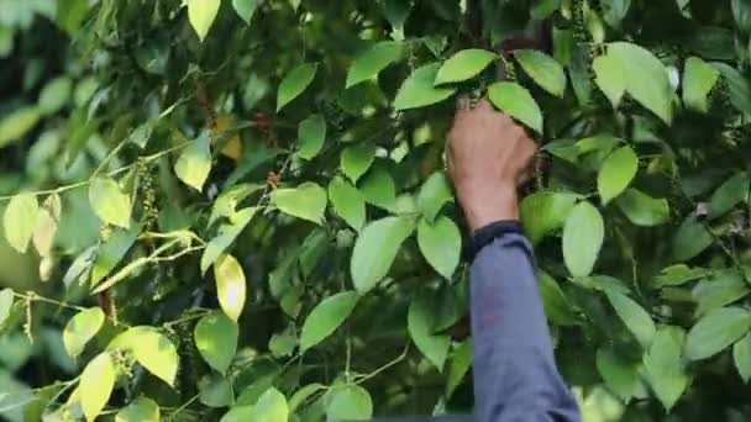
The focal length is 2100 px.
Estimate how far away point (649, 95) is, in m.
2.135
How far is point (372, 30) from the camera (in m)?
2.502
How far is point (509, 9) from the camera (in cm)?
221.7
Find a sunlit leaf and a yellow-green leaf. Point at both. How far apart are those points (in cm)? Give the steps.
Sunlit leaf: pixel (216, 339), depth: about 230.1 cm
Yellow-green leaf: pixel (378, 251), depth: about 216.9 cm
Difference across the image: about 20.3 cm
Depth difference = 230.1 - 216.9 = 13.2 cm
Straight-line distance = sqrt(difference across the image^2 + depth difference^2) = sqrt(20.3^2 + 13.2^2) = 24.2 cm
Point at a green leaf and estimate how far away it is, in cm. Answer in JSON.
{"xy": [666, 367], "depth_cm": 219.1}
